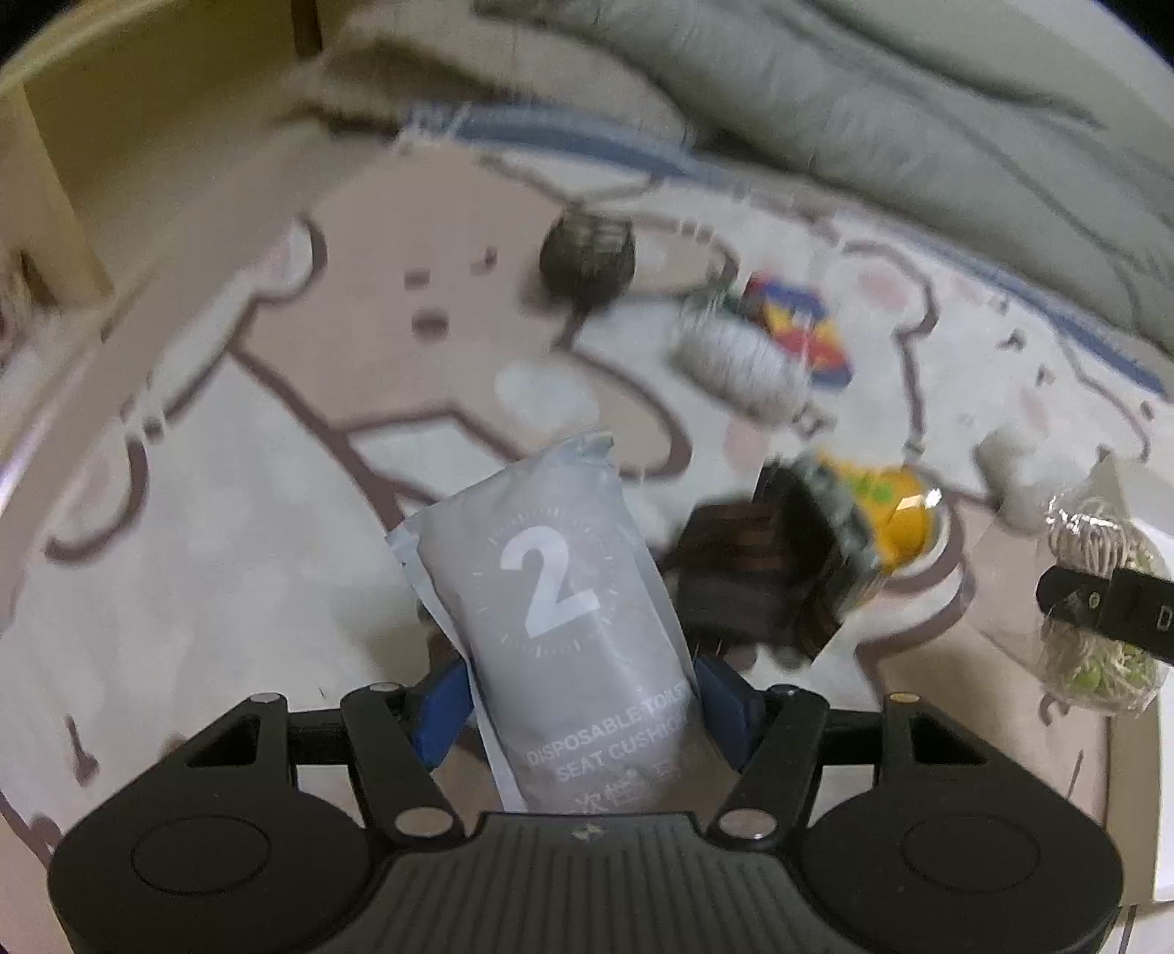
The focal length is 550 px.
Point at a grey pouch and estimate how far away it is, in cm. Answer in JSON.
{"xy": [536, 571], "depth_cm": 13.4}
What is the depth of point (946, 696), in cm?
22.7
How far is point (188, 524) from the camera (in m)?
0.227
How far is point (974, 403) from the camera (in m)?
0.330
